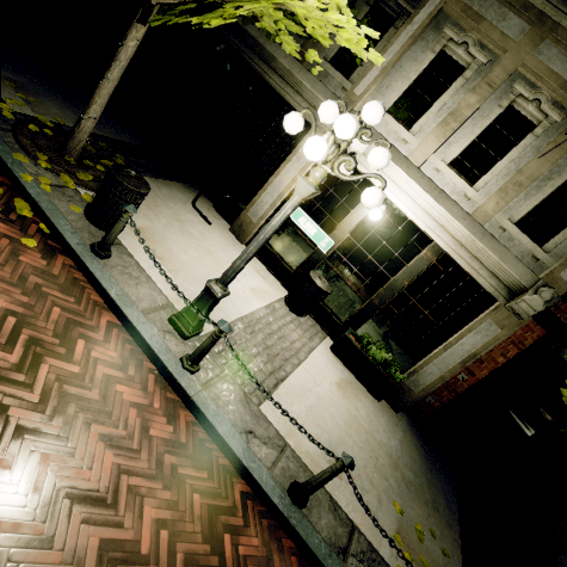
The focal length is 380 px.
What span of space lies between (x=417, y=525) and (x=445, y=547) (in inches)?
27.1

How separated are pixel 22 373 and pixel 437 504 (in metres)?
6.63

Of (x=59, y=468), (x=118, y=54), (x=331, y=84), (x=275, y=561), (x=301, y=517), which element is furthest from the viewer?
(x=331, y=84)

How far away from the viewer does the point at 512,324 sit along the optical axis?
7162 mm

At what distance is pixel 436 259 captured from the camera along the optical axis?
299 inches

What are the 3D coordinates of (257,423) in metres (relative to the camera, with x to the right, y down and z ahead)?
(-0.35, 1.79, 4.97)

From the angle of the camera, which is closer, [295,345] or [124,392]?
[124,392]

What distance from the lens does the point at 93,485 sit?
322cm

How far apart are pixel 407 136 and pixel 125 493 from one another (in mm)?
7282

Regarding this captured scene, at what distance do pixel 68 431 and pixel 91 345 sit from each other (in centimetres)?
104

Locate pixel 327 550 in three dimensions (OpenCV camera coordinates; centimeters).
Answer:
(48, 292, 429)

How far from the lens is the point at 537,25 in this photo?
21.0ft

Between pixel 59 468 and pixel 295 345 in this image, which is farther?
pixel 295 345

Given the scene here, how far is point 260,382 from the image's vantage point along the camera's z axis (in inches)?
222

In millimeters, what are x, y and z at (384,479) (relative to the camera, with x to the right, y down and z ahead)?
(1572, 3047, 6115)

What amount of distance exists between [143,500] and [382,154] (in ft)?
13.2

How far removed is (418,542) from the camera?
557cm

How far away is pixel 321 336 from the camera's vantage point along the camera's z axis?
8.36m

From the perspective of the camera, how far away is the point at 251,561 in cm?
375

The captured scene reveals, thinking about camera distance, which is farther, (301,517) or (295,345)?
(295,345)

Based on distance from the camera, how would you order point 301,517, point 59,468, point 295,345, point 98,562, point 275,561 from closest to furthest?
point 98,562 < point 59,468 < point 275,561 < point 301,517 < point 295,345

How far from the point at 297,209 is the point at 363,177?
0.83 metres

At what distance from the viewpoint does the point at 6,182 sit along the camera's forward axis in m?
5.06
